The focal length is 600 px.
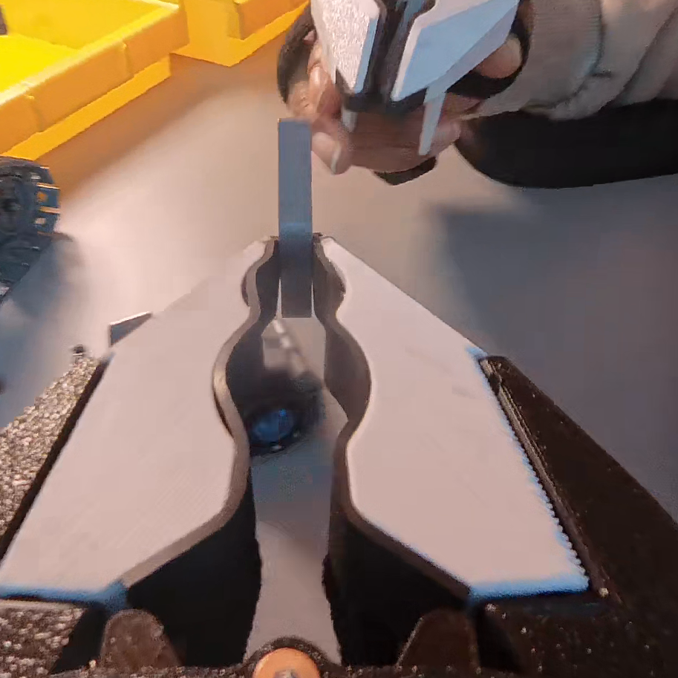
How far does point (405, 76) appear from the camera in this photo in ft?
0.497

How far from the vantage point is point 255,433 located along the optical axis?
0.220 meters

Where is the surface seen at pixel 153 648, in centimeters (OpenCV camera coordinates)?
(-1.8, 2.9, 5.8)

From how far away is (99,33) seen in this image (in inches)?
17.54

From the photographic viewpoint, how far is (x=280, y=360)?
0.230 m

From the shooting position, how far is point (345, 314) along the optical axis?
0.353ft

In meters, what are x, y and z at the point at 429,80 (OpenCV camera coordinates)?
(0.023, -0.069, 0.155)

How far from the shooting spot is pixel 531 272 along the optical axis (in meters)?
0.294

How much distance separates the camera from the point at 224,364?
0.309 ft

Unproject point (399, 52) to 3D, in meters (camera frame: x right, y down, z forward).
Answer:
(0.016, -0.076, 0.155)

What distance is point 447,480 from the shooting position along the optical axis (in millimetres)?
78

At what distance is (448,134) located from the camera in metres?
0.259
